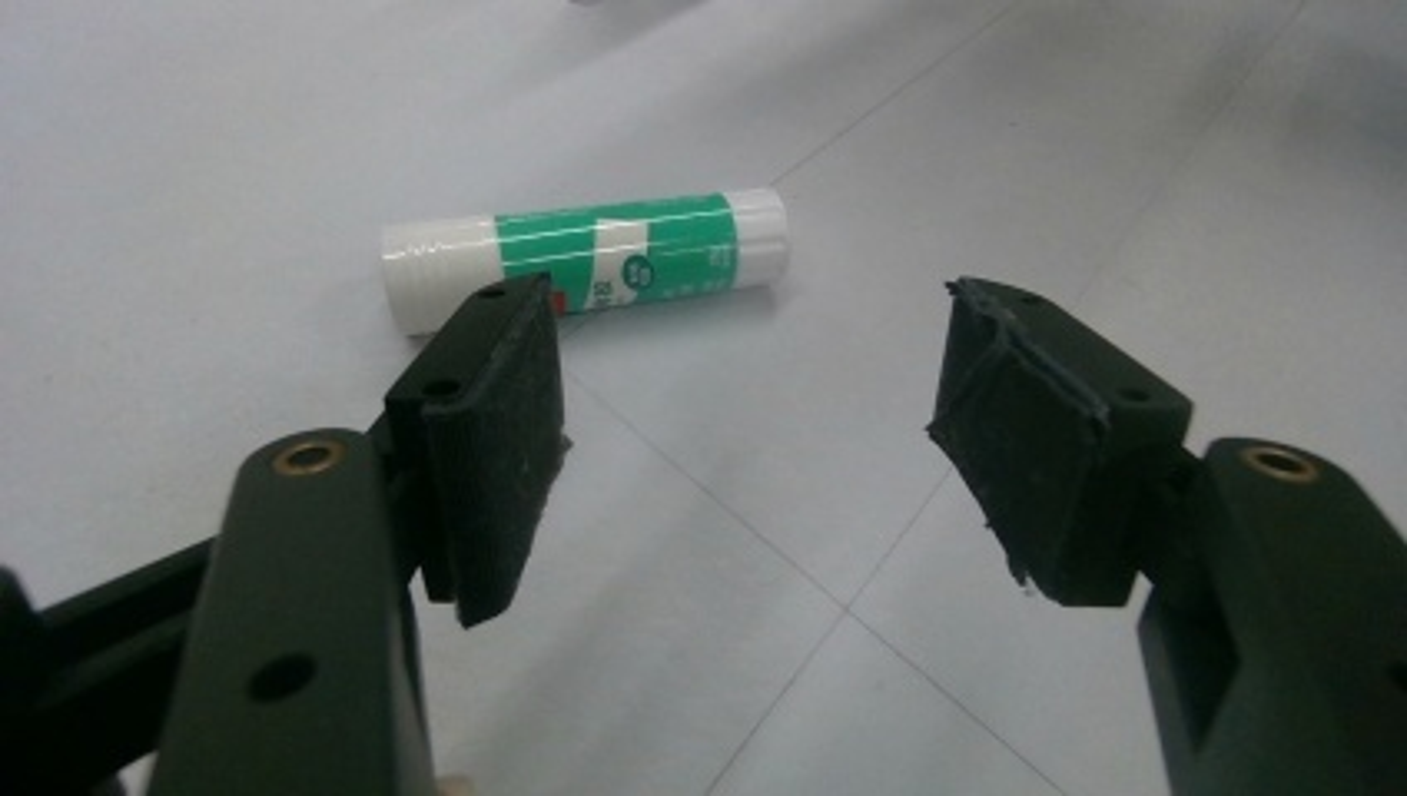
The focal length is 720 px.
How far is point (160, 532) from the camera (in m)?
0.142
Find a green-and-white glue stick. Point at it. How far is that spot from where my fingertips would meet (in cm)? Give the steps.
Where the fingertips would meet: pixel (735, 367), depth: about 10.8 cm
Green-and-white glue stick: pixel (632, 253), depth: about 17.0 cm
Forward = object depth - fingertip depth = 17.0 - 10.8 = 6.2 cm
Right of the fingertips: about -2.2 cm
Down from the fingertips: about -2.9 cm
Straight-line distance = sqrt(forward^2 + right^2 + down^2) = sqrt(6.2^2 + (-2.2)^2 + (-2.9)^2) = 7.2 cm
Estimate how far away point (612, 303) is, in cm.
17.7
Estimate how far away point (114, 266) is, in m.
0.175
